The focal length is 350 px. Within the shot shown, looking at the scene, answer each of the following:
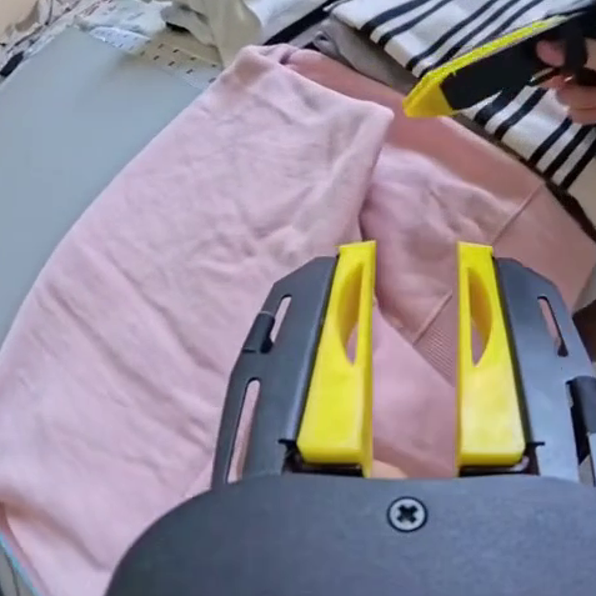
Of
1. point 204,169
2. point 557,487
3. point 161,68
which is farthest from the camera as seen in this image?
point 161,68

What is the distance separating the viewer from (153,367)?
0.918 feet

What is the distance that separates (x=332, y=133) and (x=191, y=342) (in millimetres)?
219

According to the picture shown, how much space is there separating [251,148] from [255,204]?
0.069m

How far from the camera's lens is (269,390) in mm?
81

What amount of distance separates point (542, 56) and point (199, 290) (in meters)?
0.297

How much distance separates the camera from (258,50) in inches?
14.44

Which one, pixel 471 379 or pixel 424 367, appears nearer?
pixel 471 379

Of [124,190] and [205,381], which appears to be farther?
[124,190]

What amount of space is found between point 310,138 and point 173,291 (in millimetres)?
184

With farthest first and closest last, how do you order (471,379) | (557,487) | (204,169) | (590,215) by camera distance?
(204,169) > (590,215) > (471,379) > (557,487)

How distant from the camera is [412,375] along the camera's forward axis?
23.3 centimetres

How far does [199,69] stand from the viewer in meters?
0.512

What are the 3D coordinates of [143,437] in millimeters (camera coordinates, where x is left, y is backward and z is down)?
(125, -262, 108)

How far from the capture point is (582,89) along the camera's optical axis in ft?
0.505

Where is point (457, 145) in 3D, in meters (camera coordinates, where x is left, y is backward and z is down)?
(-0.146, -0.284, -0.144)

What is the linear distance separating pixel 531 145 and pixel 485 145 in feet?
0.148

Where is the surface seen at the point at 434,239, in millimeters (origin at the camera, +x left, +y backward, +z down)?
(-107, -260, -46)

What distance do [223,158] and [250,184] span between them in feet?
0.174

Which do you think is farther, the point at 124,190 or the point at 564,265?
the point at 124,190

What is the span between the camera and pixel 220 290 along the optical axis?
28.4 cm

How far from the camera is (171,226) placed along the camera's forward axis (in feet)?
1.060

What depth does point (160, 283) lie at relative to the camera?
0.305m
